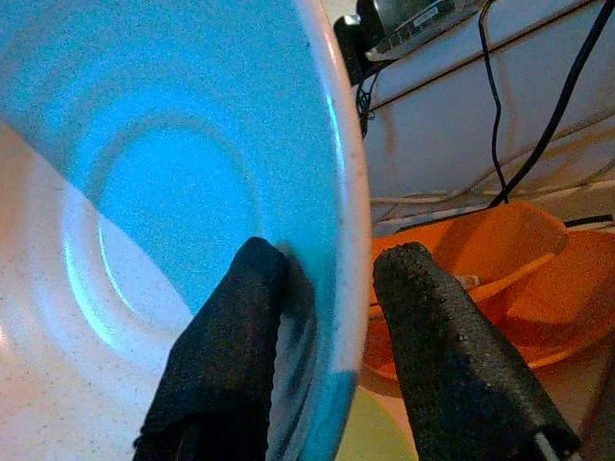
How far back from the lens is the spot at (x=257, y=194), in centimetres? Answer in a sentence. The spot at (x=257, y=194) has a depth from the camera of 10.6 centimetres.
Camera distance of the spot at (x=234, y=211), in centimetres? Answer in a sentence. Looking through the camera, the spot at (x=234, y=211) is about 11.3 centimetres away.
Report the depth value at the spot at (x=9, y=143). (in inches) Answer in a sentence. Seen from the camera, the spot at (x=9, y=143) lies at a depth of 5.4 inches.
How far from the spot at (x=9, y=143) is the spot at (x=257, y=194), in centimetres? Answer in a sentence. In the real scene, the spot at (x=257, y=194) and the spot at (x=9, y=143) are separated by 9.9 centimetres, point to point.
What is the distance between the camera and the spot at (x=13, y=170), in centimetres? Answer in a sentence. Seen from the camera, the spot at (x=13, y=170) lies at a depth of 13.7 centimetres.
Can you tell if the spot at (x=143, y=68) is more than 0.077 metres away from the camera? yes
